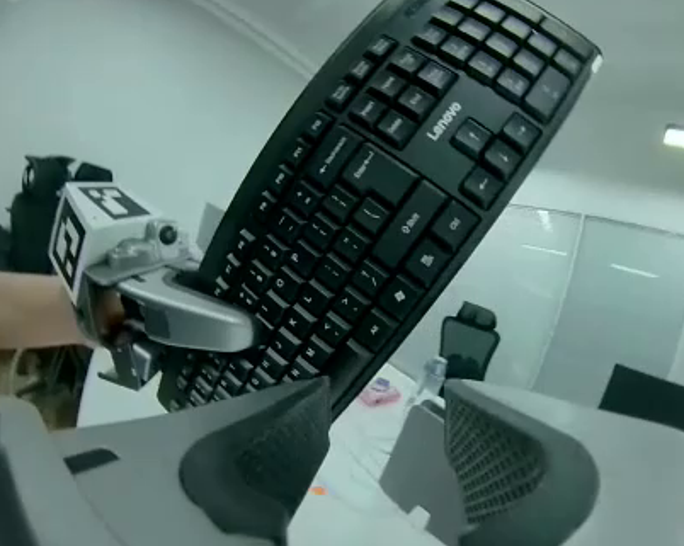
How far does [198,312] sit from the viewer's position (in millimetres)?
139

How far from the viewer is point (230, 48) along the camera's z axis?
5.138ft

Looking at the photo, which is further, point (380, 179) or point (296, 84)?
point (296, 84)

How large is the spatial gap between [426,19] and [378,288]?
0.15 metres

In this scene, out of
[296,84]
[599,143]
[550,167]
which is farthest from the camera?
[296,84]

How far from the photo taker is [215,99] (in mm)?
1631

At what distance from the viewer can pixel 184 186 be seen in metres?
1.71

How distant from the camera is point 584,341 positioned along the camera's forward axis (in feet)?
3.99

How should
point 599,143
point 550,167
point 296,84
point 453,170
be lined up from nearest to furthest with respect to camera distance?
point 453,170
point 599,143
point 550,167
point 296,84

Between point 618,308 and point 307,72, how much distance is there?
3137mm

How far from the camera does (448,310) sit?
6.398 feet

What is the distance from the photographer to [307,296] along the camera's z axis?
142 mm

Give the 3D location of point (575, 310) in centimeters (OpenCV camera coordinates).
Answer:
(155.1, 28.3, 130.2)

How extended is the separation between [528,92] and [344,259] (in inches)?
5.02

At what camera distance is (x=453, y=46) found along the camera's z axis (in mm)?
96

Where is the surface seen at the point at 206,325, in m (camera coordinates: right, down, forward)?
(-0.077, 0.030, 0.140)

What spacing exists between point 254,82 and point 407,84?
7.730ft

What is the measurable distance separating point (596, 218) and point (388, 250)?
2200mm

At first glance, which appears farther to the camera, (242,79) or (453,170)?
(242,79)

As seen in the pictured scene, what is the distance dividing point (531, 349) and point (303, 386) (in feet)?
6.53

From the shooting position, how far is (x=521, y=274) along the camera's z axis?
164.3 centimetres

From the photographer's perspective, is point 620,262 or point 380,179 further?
point 620,262

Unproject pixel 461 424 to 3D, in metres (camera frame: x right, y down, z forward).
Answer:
(0.038, 0.051, 0.073)
